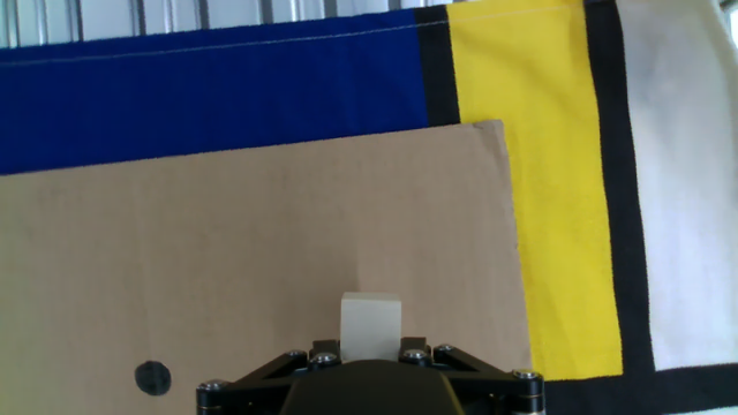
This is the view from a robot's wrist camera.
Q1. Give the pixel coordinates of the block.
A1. (370,323)

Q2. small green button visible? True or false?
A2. false

